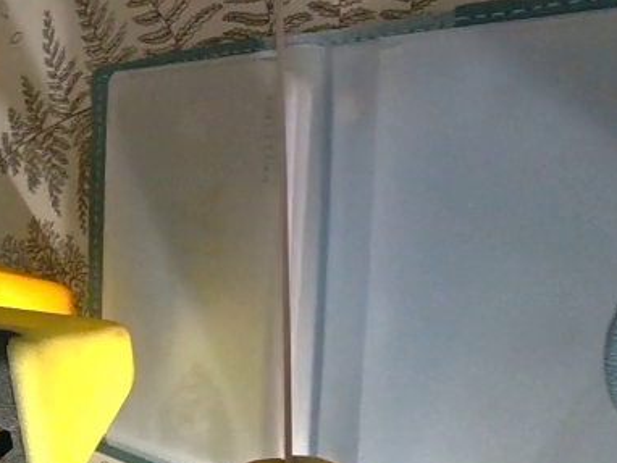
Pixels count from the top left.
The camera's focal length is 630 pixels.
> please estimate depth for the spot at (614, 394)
9.7 centimeters
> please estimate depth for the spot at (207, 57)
14.9 centimeters
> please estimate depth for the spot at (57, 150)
18.5 centimeters
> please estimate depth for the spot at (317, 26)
13.6 centimeters
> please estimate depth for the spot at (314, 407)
12.6 centimeters
